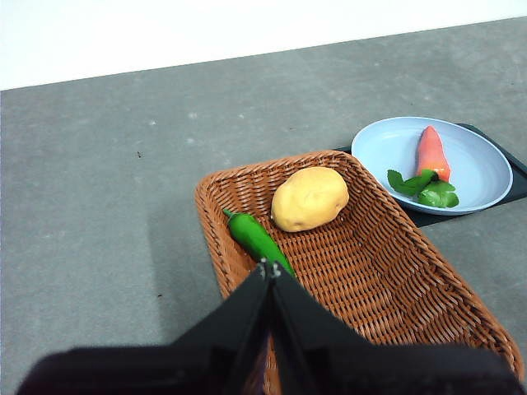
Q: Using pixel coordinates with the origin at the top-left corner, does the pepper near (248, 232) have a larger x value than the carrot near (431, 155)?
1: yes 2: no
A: 2
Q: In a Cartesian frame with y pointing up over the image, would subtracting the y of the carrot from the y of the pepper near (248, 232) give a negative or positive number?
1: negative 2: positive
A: 1
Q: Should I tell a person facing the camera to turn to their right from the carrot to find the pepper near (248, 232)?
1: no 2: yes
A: 2
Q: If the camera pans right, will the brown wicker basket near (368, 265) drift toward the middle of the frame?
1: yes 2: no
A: 1
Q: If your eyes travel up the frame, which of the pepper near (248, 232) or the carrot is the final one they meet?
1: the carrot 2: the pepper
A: 1
